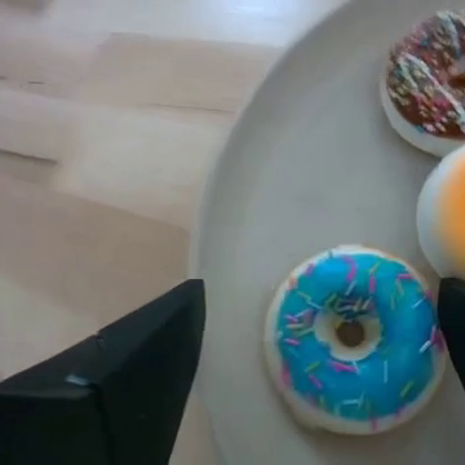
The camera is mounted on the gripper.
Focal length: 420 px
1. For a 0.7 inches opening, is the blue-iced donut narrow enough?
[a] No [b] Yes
a
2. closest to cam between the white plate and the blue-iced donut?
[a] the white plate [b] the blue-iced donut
b
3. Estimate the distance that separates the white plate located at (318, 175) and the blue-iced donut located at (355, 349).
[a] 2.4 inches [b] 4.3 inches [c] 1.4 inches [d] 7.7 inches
a
